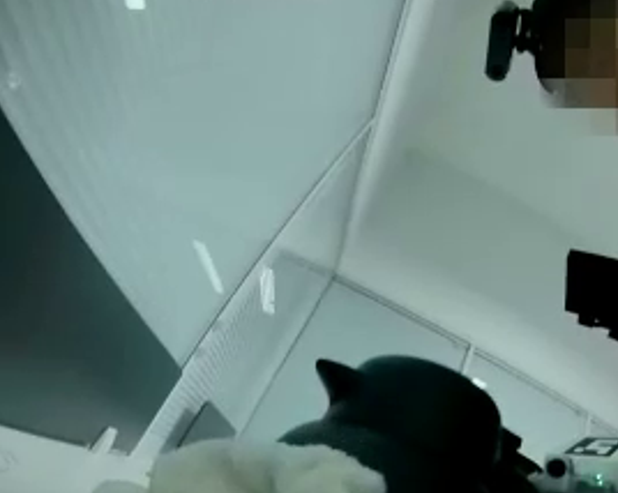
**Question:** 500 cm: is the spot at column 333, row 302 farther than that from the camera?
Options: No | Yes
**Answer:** No

